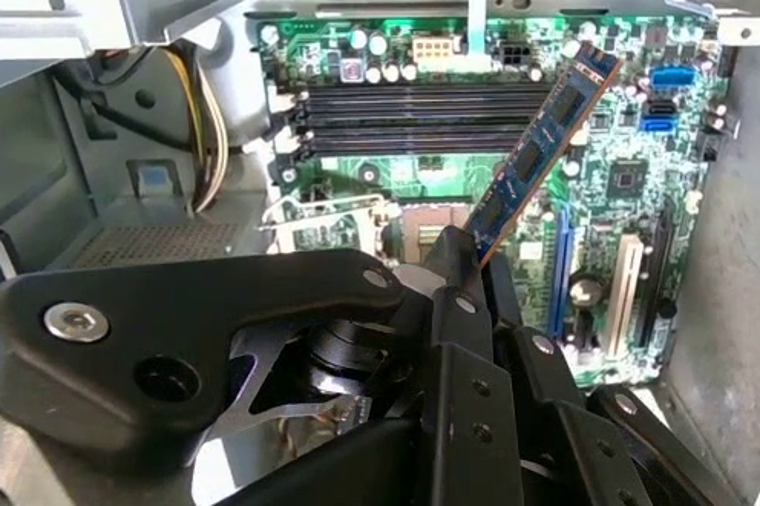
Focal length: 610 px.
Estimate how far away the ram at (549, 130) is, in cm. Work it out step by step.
Actual size ≈ 5.1 cm
Edges: (475, 234), (605, 54)
Apparent size = √((605 − 475)² + (234 − 54)²) = 222 px
Distance from the camera = focal length × actual size ÷ apparent size = 610 × 5.1 ÷ 222 = 14.0 cm
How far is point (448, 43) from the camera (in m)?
0.293
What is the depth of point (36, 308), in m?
0.071
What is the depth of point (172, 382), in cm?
7.4
